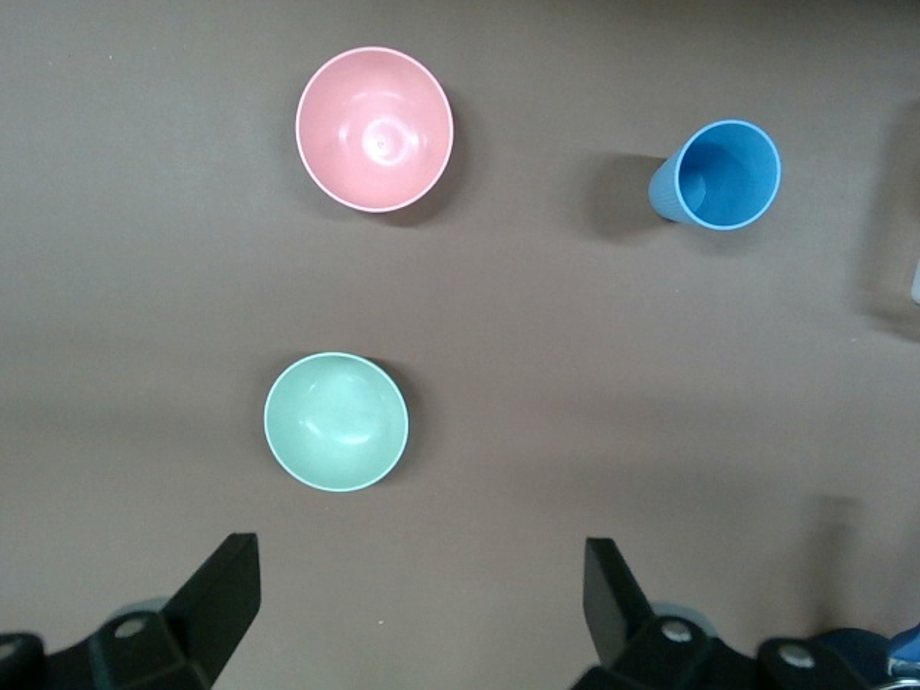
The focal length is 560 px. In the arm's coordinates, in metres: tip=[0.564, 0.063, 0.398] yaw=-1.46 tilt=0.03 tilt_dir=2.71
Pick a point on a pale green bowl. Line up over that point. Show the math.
Pale green bowl: pixel (337, 424)
Spot straight below the gripper: (454, 352)
Gap right in the image ≈ -0.121 m
Gap up in the image ≈ -0.074 m
Image right, in the arm's axes = (cos(yaw), sin(yaw)) = (cos(-1.46), sin(-1.46)) = (0.111, -0.994)
Image up, in the arm's axes = (-sin(yaw), cos(yaw)) = (0.994, 0.111)
Move = gap right × image right + gap up × image up = -0.121 × (0.111, -0.994) + (-0.074) × (0.994, 0.111) = (-0.087, 0.112) m
Target = tip + move = (0.564, 0.063) + (-0.087, 0.112) = (0.477, 0.175) m
Distance to move = √((-0.087)² + 0.112²) = 0.142 m
Lined up to begin with (within 0.02 m)? 0.142 ≥ 0.02, so no
